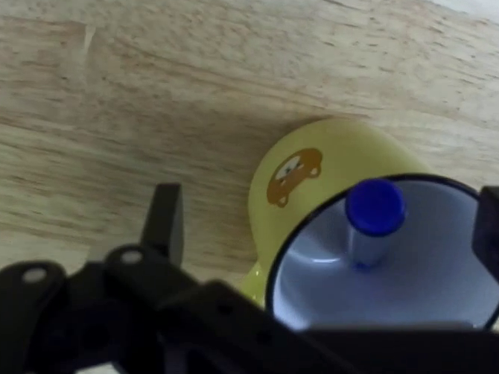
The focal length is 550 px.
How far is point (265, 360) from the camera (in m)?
0.080
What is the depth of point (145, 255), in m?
0.117
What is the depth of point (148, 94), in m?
0.256
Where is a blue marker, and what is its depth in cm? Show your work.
Pixel: (377, 208)
Endpoints: (350, 224), (402, 222)
Size in pixels = √((402 - 350)² + (224 - 222)²) = 52 px
Actual size ≈ 1.7 cm
Depth = focal length × actual size / size in pixels = 550 × 1.7 / 52 = 18.0 cm
